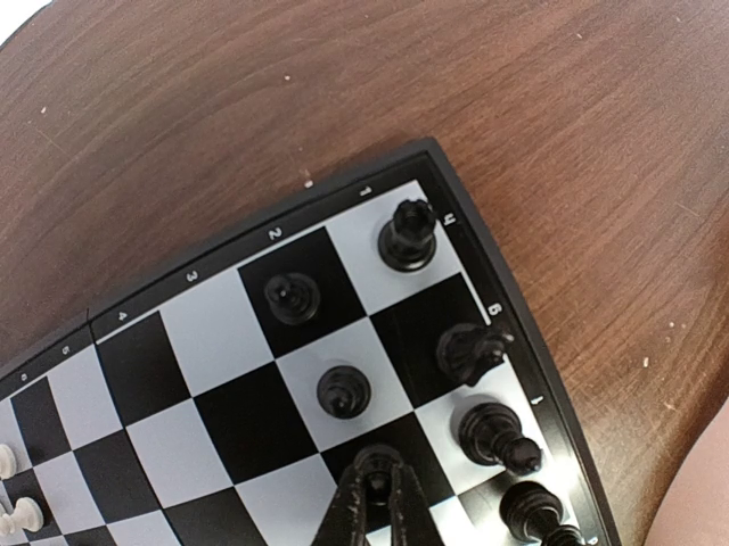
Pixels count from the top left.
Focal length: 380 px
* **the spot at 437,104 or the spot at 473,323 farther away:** spot at 437,104
